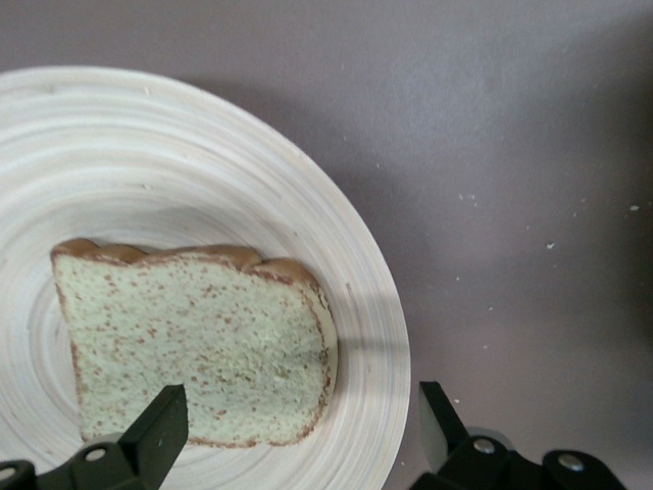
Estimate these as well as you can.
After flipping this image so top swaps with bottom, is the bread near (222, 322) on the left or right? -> left
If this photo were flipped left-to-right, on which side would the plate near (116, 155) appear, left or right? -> right
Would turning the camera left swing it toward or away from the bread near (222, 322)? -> toward
